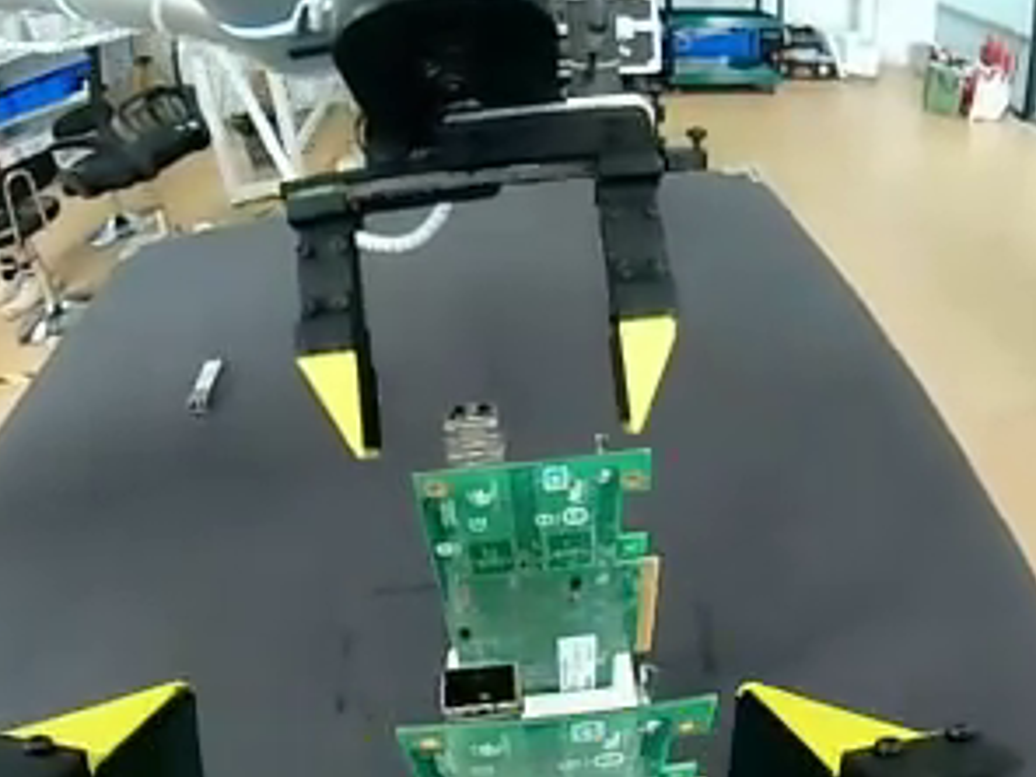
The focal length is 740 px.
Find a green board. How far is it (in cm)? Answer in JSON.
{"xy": [533, 558], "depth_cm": 21.5}
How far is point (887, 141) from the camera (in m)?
2.670
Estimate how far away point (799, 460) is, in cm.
38.5
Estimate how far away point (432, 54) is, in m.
0.197
